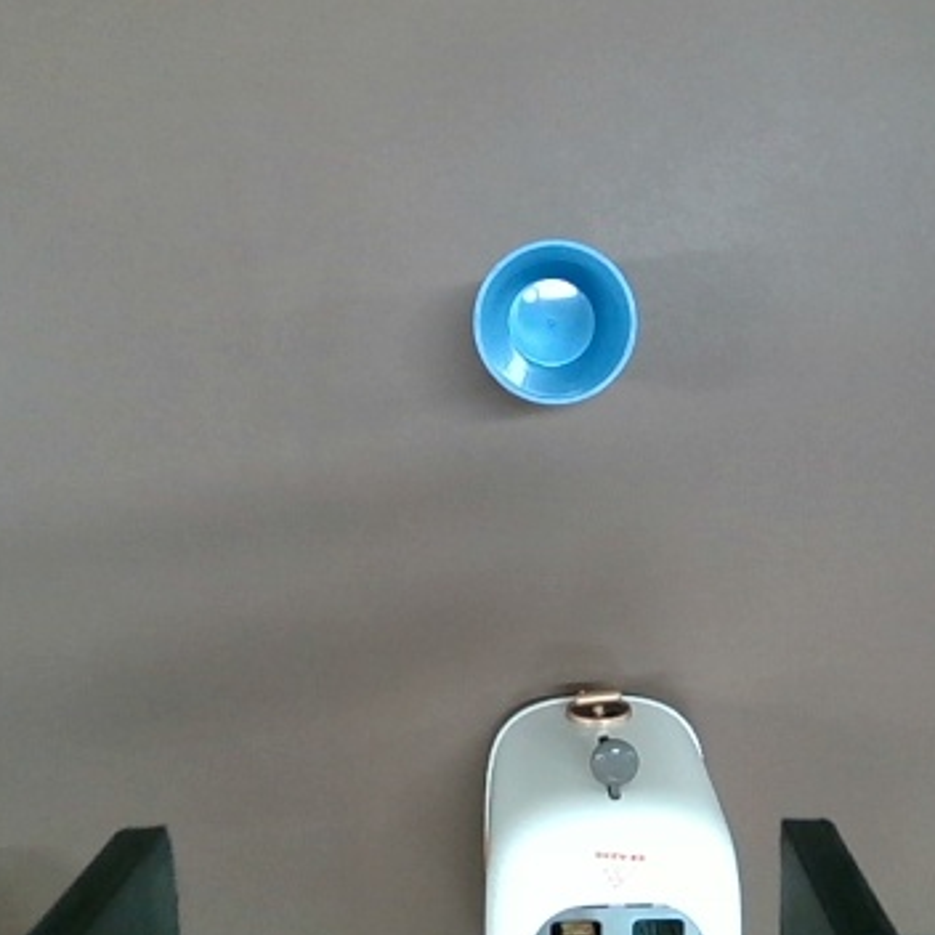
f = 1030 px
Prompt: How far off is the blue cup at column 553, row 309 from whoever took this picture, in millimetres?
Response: I'd estimate 603 millimetres.

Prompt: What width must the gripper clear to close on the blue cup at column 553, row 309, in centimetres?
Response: It's about 8.9 centimetres across.

